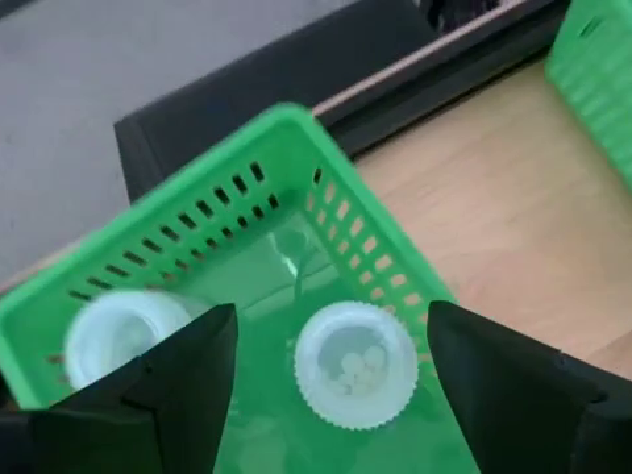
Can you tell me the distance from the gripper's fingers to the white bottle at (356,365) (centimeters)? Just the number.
1.3

